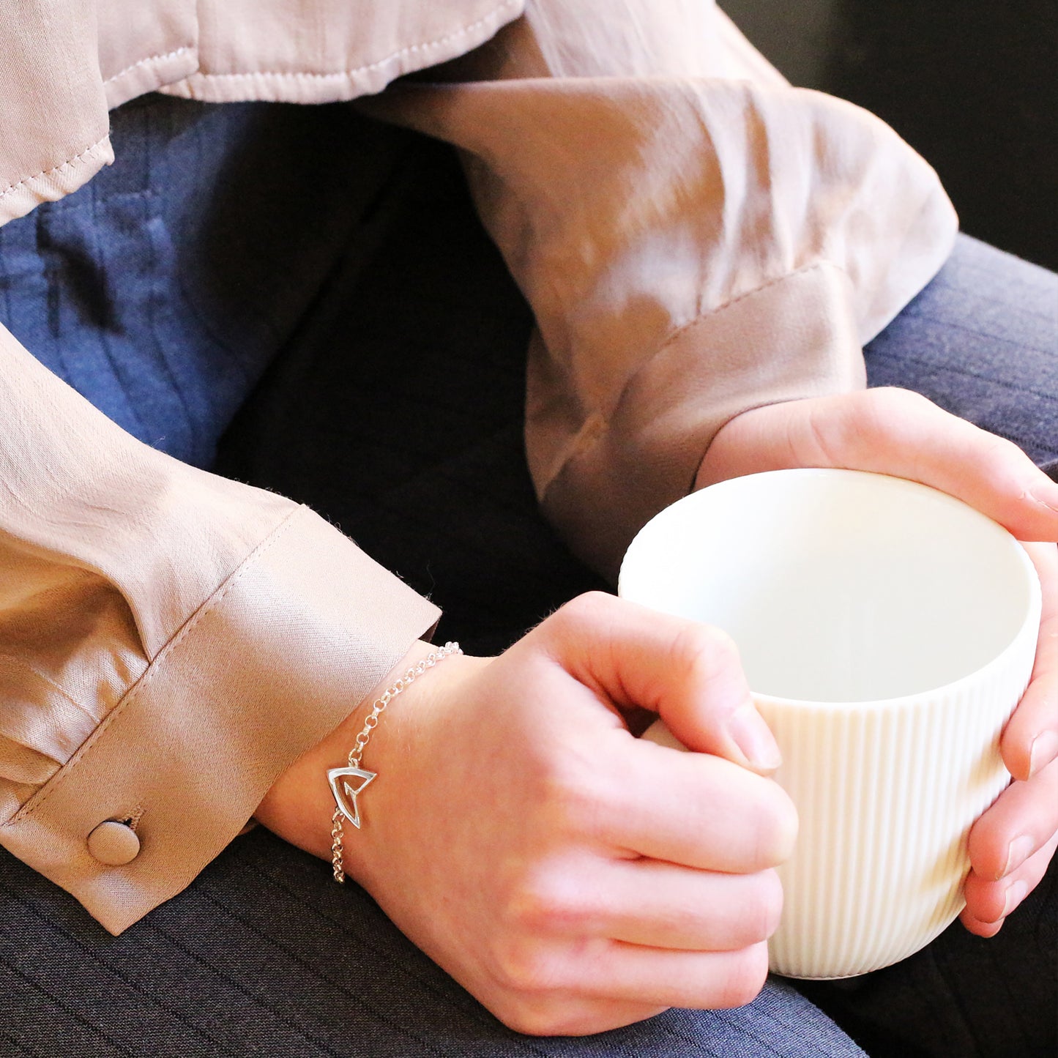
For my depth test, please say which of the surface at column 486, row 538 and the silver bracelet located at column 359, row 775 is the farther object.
the surface at column 486, row 538
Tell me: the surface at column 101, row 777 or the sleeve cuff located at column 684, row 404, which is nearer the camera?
the surface at column 101, row 777
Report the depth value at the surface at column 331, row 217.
roughly 48.1 centimetres
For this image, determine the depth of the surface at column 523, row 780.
roughly 30.5 centimetres
